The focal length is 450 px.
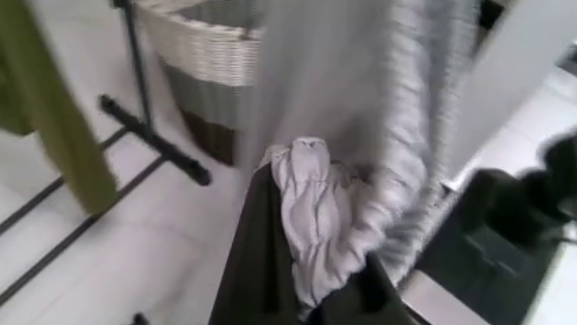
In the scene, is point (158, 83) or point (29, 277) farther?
point (158, 83)

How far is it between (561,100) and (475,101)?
1.857ft

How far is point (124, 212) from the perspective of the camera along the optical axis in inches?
41.81

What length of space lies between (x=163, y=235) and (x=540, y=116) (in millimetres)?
1078

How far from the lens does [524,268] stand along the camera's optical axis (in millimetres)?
561

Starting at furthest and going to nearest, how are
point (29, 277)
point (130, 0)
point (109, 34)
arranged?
point (109, 34), point (29, 277), point (130, 0)

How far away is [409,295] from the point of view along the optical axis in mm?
522

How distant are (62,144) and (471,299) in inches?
24.32

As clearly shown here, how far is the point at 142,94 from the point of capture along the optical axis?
101.2cm

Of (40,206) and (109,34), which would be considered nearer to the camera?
(40,206)

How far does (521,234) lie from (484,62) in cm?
42.8

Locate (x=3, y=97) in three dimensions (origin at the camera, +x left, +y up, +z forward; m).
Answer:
(0.429, 0.098, 0.636)

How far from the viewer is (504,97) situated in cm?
90.1

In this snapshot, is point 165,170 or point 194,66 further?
point 165,170

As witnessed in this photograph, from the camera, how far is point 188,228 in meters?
1.065

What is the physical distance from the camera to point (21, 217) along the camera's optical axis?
1.011 m

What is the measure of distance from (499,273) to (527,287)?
0.034m

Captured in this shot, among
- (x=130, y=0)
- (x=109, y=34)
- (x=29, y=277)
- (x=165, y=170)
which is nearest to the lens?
(x=130, y=0)

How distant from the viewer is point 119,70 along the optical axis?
1310mm

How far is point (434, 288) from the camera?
1.765ft

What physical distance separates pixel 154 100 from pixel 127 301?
1.900 feet

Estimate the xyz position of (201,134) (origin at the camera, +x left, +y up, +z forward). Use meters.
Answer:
(0.219, 0.069, 1.101)

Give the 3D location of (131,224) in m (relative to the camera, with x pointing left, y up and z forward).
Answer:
(0.382, -0.151, 1.047)
